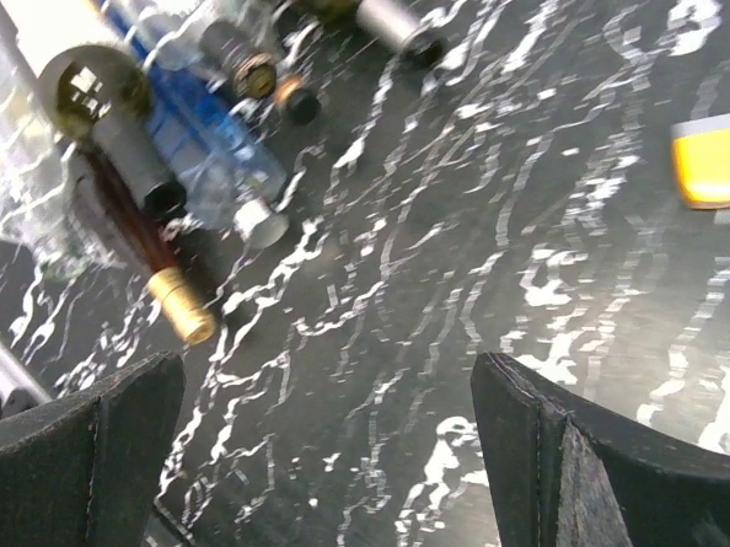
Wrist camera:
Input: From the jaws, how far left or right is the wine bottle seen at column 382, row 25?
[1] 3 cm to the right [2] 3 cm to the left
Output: [1]
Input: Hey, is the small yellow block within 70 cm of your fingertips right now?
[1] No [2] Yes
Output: [2]
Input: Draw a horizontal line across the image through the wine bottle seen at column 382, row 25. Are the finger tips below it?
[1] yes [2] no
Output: [1]
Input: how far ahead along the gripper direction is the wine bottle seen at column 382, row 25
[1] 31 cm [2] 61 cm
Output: [1]
